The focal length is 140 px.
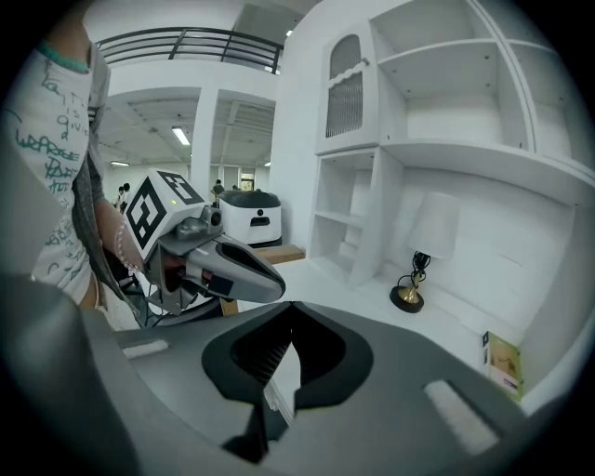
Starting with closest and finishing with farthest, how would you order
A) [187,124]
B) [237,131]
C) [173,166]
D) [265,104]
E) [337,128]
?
[337,128], [265,104], [187,124], [237,131], [173,166]

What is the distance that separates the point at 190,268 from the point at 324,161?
0.617 metres

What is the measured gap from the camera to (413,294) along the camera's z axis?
37.8 centimetres

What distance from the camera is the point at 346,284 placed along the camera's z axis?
0.521 meters

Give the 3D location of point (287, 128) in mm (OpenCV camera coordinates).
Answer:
(-72, -1104, 1276)

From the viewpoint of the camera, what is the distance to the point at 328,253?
2.493 feet

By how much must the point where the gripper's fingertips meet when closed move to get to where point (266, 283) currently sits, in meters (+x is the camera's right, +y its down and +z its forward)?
(-0.021, -0.004, 0.026)

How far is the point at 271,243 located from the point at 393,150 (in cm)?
107.0

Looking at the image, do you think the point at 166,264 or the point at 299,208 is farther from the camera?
the point at 299,208

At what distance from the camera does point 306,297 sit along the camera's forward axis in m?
0.449

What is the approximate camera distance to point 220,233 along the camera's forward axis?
175mm

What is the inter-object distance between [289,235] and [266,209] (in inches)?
15.84

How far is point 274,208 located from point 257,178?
138.96 inches

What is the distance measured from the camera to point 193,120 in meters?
1.916

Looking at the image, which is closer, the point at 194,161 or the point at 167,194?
the point at 167,194

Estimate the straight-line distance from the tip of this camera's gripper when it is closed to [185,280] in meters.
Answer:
0.120

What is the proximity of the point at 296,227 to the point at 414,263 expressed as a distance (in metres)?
0.984

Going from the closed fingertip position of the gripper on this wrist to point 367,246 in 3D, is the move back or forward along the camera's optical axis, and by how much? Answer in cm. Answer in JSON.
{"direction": "forward", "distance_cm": 34.5}

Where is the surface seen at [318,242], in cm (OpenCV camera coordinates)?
(11.9, 4.2, 69.4)

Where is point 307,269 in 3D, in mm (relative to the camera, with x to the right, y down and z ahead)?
(57, 161, 627)

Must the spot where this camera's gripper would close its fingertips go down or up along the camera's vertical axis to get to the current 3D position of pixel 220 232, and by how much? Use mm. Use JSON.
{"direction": "up", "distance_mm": 54}

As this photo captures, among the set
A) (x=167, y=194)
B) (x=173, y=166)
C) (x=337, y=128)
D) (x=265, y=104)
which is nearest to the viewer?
(x=167, y=194)

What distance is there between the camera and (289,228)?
1.388m

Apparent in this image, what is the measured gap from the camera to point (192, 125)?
2.226 metres

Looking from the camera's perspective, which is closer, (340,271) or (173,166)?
(340,271)

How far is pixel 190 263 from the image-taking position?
11.5 centimetres

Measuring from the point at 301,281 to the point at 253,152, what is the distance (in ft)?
14.078
